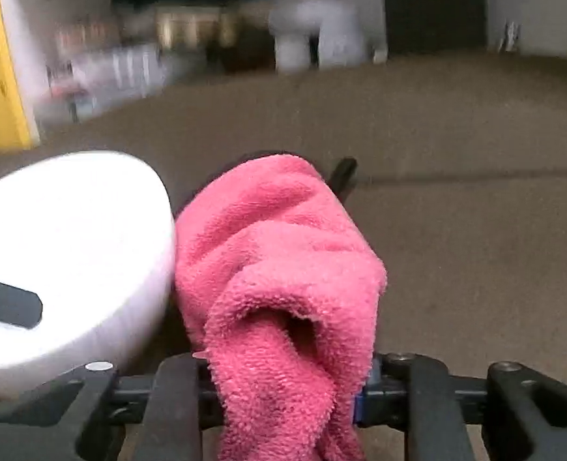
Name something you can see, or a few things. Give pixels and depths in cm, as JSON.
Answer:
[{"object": "pink cloth", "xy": [282, 265], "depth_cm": 10.3}]

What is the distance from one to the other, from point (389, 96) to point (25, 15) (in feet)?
1.116

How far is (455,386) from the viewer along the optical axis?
0.089 meters

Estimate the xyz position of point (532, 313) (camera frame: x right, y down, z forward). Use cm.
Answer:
(10.7, 3.6, 18.9)

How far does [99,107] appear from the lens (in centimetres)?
40.0

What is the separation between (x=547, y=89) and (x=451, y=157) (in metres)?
0.083

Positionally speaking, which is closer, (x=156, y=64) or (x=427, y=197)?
(x=427, y=197)

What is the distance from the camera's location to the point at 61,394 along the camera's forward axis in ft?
0.259

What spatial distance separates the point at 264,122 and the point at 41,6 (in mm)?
265

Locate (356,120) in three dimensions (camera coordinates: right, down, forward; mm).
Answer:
(45, -69, 298)

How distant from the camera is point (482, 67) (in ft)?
0.933

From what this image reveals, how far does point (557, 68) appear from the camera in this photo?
266 millimetres

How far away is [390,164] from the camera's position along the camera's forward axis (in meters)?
0.271

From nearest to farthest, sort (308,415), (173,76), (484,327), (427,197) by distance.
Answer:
(308,415)
(484,327)
(427,197)
(173,76)

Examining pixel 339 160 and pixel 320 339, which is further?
pixel 339 160

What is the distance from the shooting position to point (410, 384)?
0.088m

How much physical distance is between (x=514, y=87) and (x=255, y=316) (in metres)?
0.250

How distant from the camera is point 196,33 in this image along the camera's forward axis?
0.383 meters
